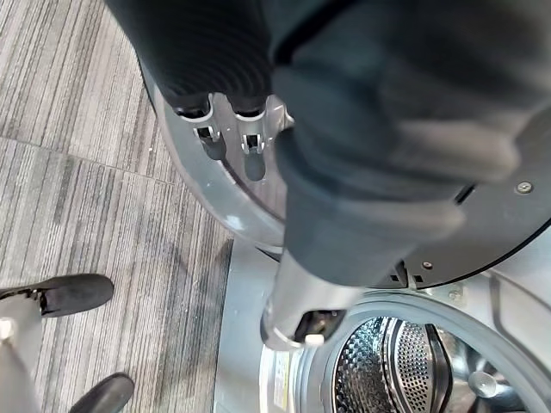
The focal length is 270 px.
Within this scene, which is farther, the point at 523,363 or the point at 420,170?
the point at 523,363

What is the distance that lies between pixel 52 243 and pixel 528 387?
25.22 inches

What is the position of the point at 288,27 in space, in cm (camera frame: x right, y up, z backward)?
(0.2, 4.2, -5.8)

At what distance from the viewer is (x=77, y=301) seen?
1.476ft

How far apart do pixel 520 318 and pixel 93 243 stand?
23.70 inches

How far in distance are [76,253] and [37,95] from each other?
0.27 m

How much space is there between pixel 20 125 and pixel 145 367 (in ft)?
1.52

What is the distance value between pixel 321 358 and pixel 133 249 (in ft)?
1.29

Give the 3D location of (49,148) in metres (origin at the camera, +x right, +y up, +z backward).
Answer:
(-0.381, 0.122, -0.439)

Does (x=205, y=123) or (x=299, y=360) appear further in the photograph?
(x=299, y=360)

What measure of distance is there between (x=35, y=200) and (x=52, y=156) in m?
0.08

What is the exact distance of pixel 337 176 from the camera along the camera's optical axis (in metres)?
0.07

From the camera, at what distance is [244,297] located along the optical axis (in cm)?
55.8

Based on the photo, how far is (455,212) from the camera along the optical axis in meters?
0.07

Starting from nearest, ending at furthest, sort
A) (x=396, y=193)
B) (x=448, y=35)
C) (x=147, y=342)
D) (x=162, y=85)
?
(x=448, y=35) < (x=396, y=193) < (x=162, y=85) < (x=147, y=342)

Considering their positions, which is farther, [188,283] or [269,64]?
[188,283]

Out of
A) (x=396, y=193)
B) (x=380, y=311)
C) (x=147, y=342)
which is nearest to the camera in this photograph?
(x=396, y=193)

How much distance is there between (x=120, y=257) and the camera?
19.53 inches

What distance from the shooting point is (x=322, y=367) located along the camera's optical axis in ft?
1.44

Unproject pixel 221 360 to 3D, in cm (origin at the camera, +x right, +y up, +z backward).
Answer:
(-12.7, -29.1, -56.9)

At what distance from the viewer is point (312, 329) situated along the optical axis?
0.11 meters

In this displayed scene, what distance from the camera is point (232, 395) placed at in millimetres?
522

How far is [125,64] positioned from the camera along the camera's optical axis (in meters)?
0.52
